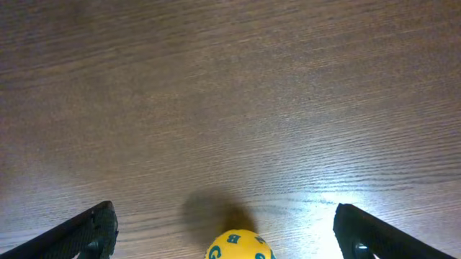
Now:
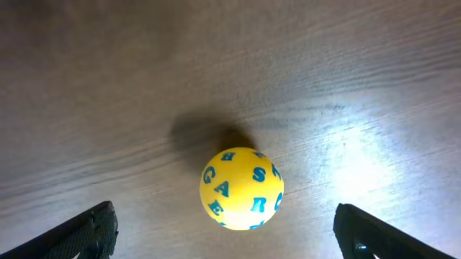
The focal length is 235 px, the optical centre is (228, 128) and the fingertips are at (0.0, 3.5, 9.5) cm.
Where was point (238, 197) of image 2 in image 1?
out of view
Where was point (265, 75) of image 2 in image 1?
[271, 170]
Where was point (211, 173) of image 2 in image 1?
[217, 252]
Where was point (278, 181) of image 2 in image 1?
out of view
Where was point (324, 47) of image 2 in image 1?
[321, 155]
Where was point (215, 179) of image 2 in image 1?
[220, 258]
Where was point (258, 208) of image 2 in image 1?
out of view
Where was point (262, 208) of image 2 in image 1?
out of view
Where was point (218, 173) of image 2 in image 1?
[224, 255]
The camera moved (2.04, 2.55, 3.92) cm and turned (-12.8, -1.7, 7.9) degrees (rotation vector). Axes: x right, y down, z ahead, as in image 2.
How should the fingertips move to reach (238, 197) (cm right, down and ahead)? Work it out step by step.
Match in image 1: out of view, so can't triangulate
Depth by eye ≈ 16.0 cm
Right of the camera = (x - centre x) · depth / focal length = (238 - 228) · 16.0 / 235 = 0.7 cm
Down from the camera = (y - centre y) · depth / focal length = (197 - 128) · 16.0 / 235 = 4.7 cm
From the fingertips = (right, down, depth) - fingertips = (0.7, 4.7, 16.0) - (0.0, 3.5, 9.5) = (0.7, 1.2, 6.5) cm
Between the fingers? no
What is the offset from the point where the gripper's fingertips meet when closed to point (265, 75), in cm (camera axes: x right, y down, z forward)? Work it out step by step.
Match in image 1: (271, 170)
Lens distortion: small
Corrected for the turn = (271, 170) rotated by (12.8, 1.7, -7.9) degrees = (279, 111)
Parallax in y = 111 - 75 = 36 px
Pixels from centre = 111 - 128 = -17 px
Depth = (focal length · move down - pixels from centre · move ahead) / parallax = (235 · 2.55 - (-17) · 3.92) / 36 = (599.25 - (-66.64)) / 36 = 665.89 / 36 = 18.5 cm
Right of the camera = (x - centre x) · depth / focal length = (265 - 228) · 18.5 / 235 = 2.9 cm
Down from the camera = (y - centre y) · depth / focal length = (75 - 128) · 18.5 / 235 = -4.2 cm
From the fingertips = (right, down, depth) - fingertips = (2.9, -4.2, 18.5) - (0.0, 3.5, 9.5) = (2.9, -7.7, 9.0) cm
Between the fingers? no
